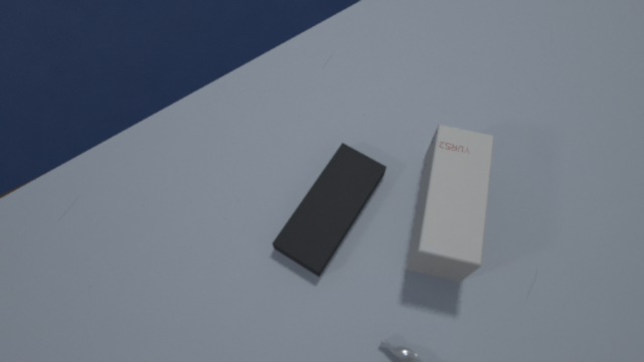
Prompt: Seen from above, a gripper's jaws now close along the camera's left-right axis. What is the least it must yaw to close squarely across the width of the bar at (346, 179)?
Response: 32 degrees

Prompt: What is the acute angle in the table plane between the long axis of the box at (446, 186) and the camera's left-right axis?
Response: 76 degrees

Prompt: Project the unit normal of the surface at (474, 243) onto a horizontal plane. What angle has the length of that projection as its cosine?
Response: 90 degrees

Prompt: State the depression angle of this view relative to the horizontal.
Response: 66 degrees

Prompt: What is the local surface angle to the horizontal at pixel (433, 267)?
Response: 90 degrees

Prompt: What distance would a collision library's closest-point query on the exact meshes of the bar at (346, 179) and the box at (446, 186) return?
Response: 0.9 in

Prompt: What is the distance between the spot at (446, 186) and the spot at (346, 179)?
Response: 2.3 in

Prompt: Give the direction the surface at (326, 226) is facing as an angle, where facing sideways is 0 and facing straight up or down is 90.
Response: 90 degrees

